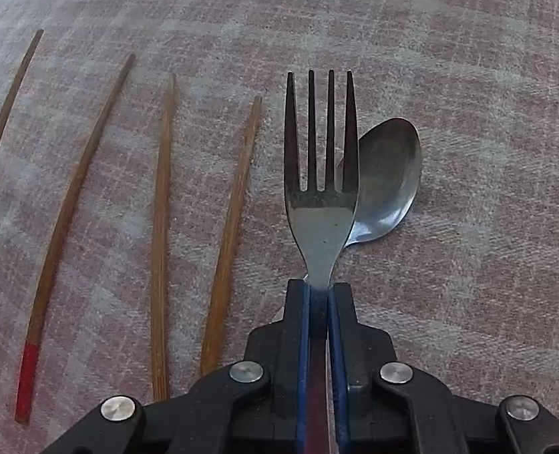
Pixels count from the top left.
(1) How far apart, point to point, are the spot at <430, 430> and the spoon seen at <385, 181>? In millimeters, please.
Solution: 104 mm
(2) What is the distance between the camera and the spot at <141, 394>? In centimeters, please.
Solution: 16.4 cm
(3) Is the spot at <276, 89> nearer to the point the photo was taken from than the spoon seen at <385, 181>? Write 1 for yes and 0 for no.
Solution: 0
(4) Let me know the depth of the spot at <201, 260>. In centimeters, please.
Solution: 17.4 cm
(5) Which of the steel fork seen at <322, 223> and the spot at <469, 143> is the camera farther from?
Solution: the spot at <469, 143>
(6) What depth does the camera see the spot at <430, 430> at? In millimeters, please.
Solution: 64 mm
